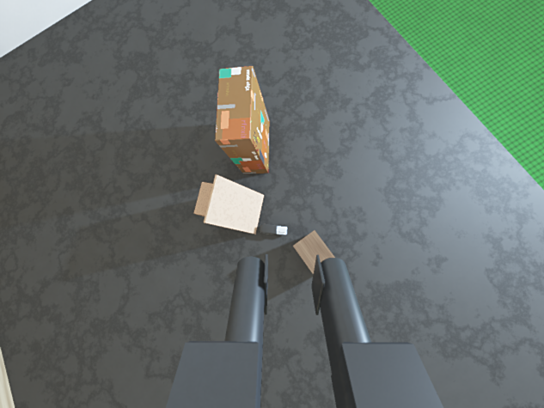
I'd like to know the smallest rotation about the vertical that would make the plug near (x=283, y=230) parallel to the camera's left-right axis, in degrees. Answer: 6
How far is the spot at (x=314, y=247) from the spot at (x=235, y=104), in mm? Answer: 211
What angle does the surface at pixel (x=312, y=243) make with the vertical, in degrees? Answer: 90
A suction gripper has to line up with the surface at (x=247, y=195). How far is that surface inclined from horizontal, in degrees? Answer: 61
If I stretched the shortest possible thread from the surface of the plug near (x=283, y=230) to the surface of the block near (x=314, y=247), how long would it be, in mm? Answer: 22
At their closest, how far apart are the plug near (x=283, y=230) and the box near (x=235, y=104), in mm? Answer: 87
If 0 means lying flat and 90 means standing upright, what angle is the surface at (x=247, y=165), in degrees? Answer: 90
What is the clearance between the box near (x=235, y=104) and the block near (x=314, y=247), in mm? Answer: 124
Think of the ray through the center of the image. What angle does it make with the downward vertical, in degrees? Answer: 13
